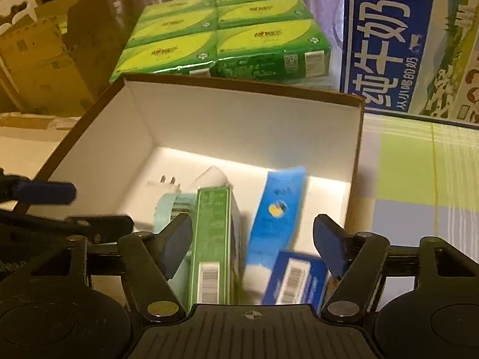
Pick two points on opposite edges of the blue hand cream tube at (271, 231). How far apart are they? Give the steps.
Actual span ≈ 3.9 cm
Edges: (252, 226), (292, 238)
Span in the image = √((292 - 252)² + (238 - 226)²) = 42 px
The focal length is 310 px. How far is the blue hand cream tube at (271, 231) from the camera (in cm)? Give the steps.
Depth = focal length · actual span / span in the image = 310 · 3.9 / 42 = 28.8 cm
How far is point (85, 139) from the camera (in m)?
0.267
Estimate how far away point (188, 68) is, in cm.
33.3
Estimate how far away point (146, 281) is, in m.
0.067
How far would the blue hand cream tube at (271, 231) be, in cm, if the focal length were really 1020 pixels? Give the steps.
Depth = focal length · actual span / span in the image = 1020 · 3.9 / 42 = 94.7 cm
